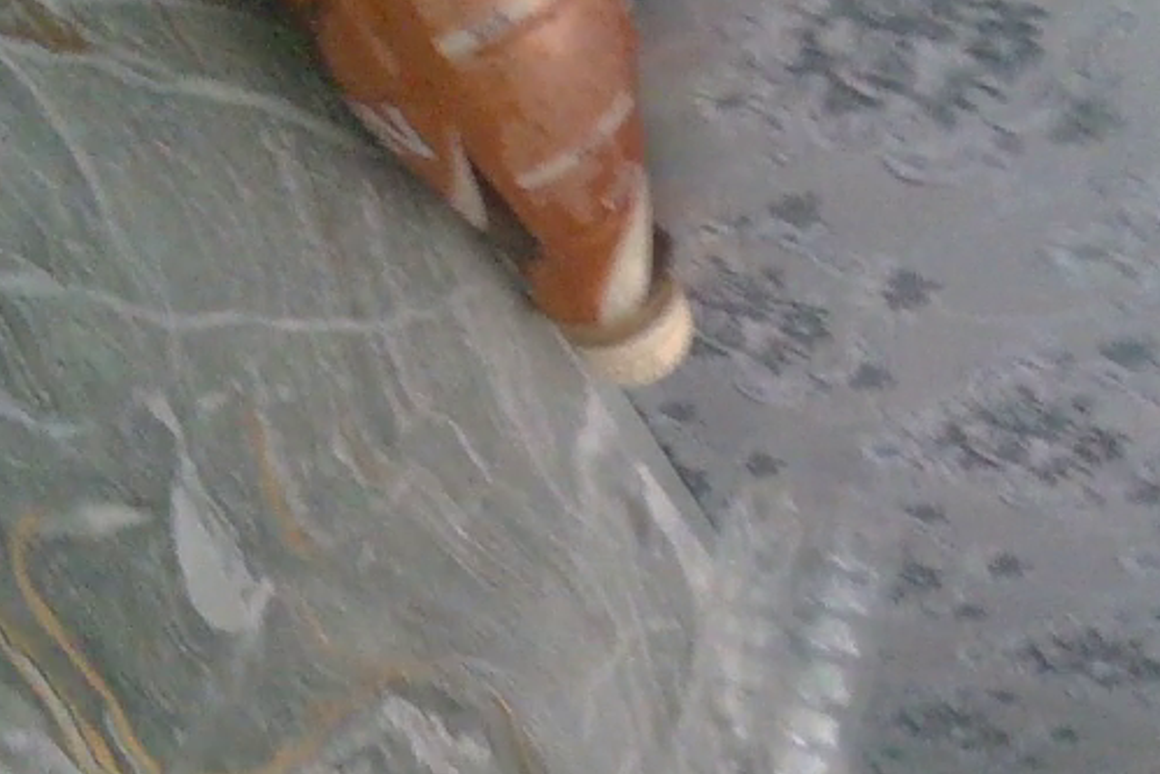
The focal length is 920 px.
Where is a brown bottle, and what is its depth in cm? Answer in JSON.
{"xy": [487, 66], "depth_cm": 15.2}
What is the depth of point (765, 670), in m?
0.326
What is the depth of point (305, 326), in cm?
17.5
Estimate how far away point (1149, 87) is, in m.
0.172
